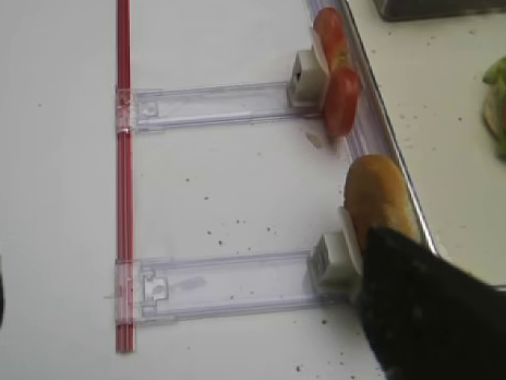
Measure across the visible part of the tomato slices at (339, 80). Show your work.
True span: about 9.0 cm
Opposite edges: (332, 9), (345, 134)
Span in the image = sqrt((345 - 332)^2 + (134 - 9)^2) = 126 px
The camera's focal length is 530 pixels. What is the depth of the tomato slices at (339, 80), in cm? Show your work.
Depth = focal length * true span / span in the image = 530 * 9.0 / 126 = 37.9 cm
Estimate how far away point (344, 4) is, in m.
0.446
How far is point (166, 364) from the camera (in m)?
0.308
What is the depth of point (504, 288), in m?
0.322
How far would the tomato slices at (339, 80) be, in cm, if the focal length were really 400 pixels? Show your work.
Depth = focal length * true span / span in the image = 400 * 9.0 / 126 = 28.6 cm
